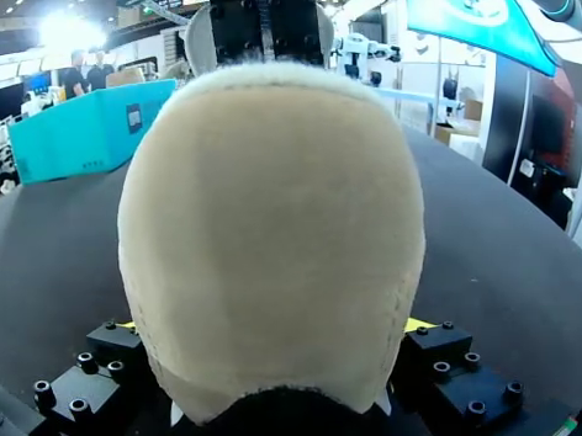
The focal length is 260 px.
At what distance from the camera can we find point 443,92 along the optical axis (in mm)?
2632

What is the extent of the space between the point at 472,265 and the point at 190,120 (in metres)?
0.21

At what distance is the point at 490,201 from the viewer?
26.6cm

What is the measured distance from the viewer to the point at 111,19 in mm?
3268

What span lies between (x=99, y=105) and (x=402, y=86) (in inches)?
195.99

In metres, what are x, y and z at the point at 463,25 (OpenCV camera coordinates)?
(0.919, -0.999, 0.853)

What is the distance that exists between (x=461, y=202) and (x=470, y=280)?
0.455 ft

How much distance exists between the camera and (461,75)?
8.256ft

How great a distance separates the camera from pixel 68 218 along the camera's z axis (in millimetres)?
227

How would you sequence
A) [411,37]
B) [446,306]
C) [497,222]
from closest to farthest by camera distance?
[446,306] < [497,222] < [411,37]

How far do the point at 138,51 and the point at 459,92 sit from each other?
585.2 centimetres

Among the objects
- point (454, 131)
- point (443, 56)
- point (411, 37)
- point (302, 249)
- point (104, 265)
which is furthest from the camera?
point (411, 37)

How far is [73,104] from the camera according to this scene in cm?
28.1

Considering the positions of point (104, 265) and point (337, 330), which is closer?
point (337, 330)

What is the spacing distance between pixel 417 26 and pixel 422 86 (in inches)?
123.47

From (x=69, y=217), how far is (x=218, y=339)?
0.31 metres

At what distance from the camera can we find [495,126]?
1342mm

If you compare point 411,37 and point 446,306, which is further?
point 411,37

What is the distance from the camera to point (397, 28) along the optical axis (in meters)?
3.67

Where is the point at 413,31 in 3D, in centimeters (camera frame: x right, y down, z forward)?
(65.7, -97.1, 99.6)

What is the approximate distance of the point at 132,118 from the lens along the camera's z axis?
399mm

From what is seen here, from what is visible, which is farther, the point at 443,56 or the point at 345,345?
the point at 443,56

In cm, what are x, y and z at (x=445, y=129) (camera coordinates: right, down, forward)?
(118.6, -66.2, 165.7)
